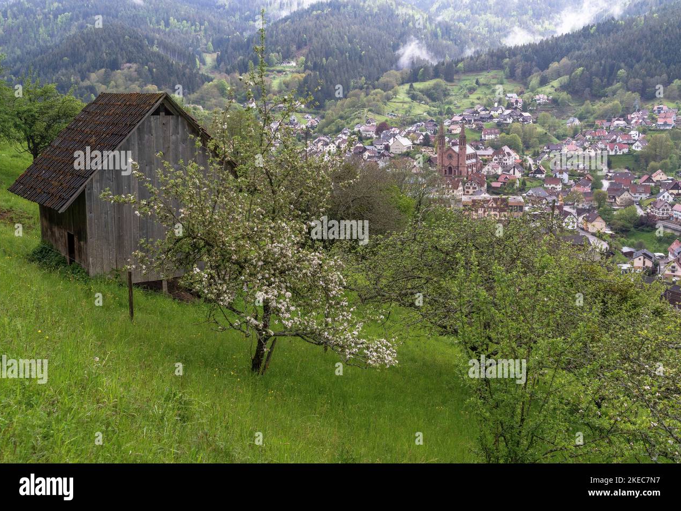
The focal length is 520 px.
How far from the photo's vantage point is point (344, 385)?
14.0 m

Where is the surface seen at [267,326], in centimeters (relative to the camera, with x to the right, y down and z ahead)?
(-177, 171, 1260)

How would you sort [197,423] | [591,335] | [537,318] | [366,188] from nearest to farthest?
[197,423] → [537,318] → [591,335] → [366,188]

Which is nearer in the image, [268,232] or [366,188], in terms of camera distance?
[268,232]

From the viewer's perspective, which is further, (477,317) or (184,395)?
(477,317)

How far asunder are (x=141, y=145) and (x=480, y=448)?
49.4 feet

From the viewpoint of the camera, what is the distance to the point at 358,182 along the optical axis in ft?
119

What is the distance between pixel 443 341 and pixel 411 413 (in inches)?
470

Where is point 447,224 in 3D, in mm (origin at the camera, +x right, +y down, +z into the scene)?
(3701, -1083, 18068)

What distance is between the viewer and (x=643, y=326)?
1471 cm

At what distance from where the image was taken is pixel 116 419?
723cm

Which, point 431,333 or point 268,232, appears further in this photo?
point 431,333

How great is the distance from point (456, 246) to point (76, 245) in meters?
13.1

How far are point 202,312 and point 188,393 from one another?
8.24m

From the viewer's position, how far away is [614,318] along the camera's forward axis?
51.1 ft

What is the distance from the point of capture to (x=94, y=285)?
16.7 meters

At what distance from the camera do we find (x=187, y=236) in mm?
12198

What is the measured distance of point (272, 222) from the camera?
41.0 feet

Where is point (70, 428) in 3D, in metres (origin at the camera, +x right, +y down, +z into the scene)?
(-3.42, 2.19, 6.60)

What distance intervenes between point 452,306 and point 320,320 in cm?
403

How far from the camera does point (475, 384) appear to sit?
338 inches

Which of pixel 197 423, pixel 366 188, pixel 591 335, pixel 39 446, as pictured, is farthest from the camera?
pixel 366 188

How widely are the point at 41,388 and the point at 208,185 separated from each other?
22.1 feet
